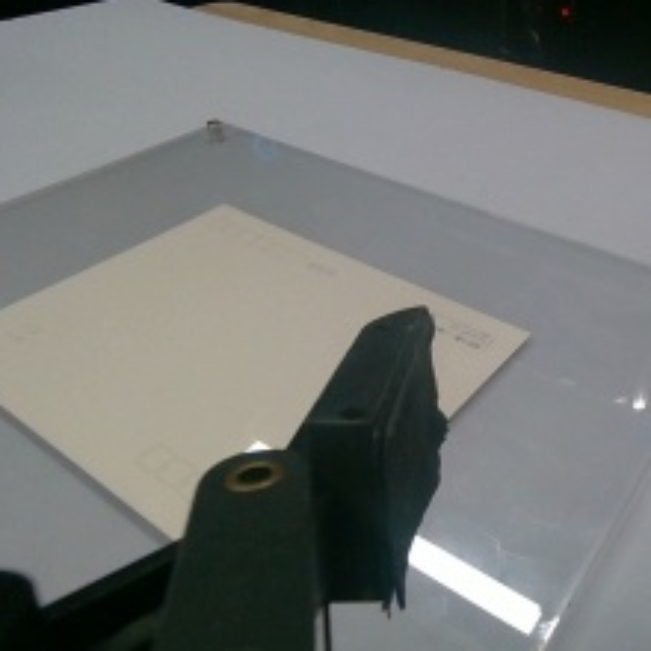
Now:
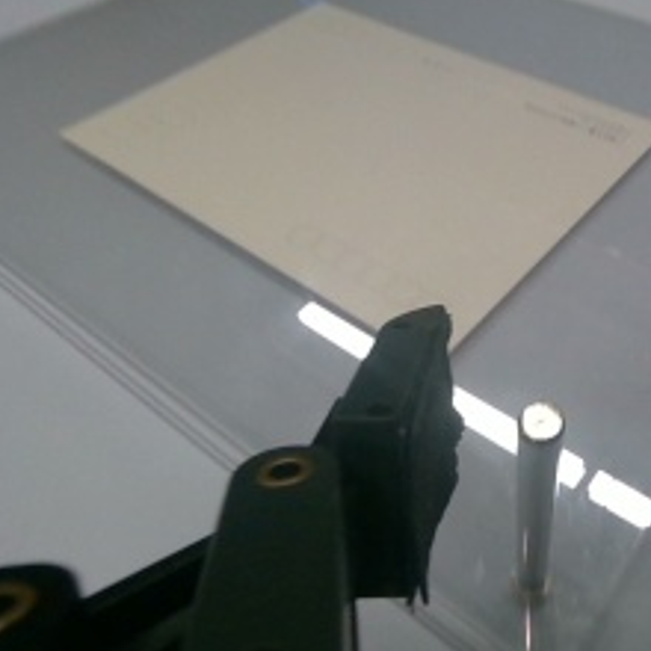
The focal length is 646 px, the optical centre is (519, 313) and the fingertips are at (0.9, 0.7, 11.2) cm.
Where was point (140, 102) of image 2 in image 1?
[19, 310]
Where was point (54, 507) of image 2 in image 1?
out of view
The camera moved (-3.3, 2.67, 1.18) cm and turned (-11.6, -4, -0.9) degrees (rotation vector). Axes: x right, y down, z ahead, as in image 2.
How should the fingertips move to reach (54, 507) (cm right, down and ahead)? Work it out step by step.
Match in image 1: out of view, so can't triangulate
Depth ≈ 14.9 cm
Right of the camera ≈ -10.9 cm
Down from the camera ≈ 4.5 cm
Offset = (right, down, depth) - fingertips = (-10.9, 4.5, 14.9) - (0.9, 0.7, 11.2) = (-11.8, 3.8, 3.7) cm
Is that point where the fingertips would close? no
